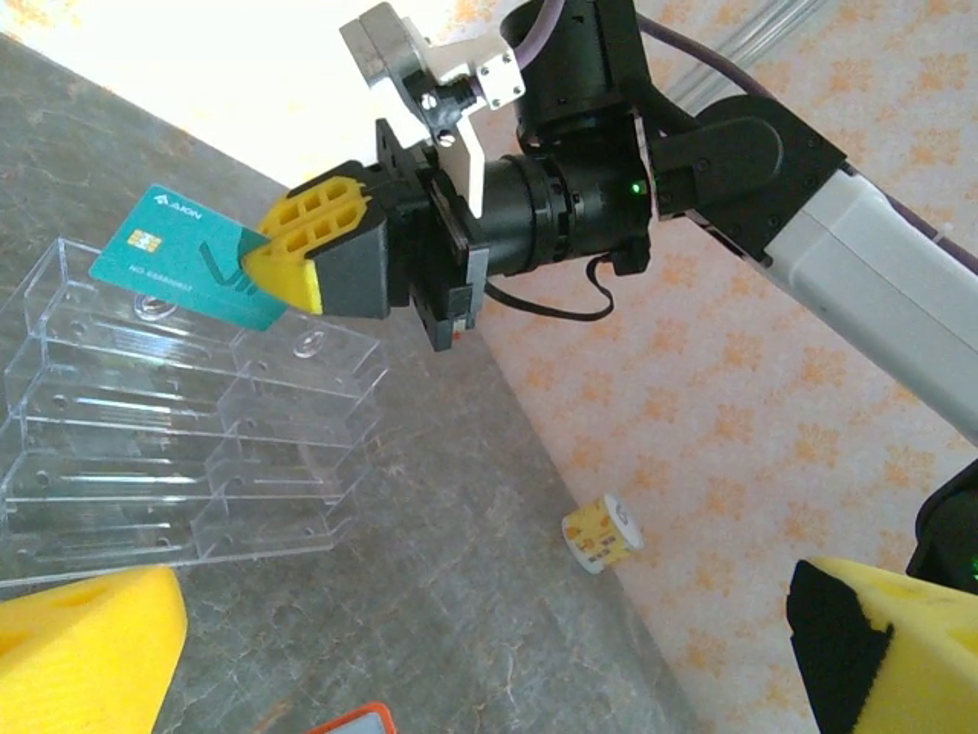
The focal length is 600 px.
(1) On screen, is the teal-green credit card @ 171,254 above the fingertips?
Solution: Yes.
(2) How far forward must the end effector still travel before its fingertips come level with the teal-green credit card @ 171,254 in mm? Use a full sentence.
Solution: Moving straight along its axis, the tool tip reaches the level of the teal-green credit card @ 171,254 after 179 millimeters.
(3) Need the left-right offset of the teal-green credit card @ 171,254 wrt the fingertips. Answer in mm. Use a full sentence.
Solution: The side offset from the fingertips to the teal-green credit card @ 171,254 works out to 136 millimeters to the left.
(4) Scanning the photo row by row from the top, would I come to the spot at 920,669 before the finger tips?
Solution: No.
